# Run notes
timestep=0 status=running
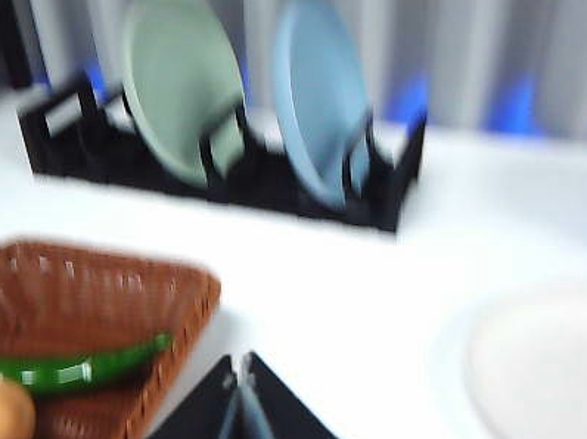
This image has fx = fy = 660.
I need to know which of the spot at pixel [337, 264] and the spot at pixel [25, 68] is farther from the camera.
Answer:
spot at pixel [25, 68]
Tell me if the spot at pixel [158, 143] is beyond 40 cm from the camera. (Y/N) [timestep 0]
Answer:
Y.
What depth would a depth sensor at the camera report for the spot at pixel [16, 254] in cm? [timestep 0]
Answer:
49.4
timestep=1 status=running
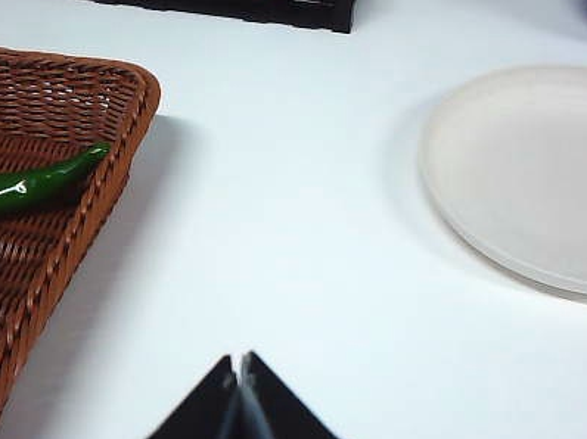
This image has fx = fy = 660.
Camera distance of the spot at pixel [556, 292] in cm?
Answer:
39.9
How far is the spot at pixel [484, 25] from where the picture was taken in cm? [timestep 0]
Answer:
71.5
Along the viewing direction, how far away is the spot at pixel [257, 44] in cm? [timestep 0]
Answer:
79.2
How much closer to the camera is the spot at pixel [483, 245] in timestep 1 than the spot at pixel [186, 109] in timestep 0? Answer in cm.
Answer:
27.8
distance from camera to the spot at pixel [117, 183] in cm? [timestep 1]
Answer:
37.9
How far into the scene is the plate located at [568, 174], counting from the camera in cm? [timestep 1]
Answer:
45.7
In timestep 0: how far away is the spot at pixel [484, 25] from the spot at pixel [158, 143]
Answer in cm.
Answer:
36.0
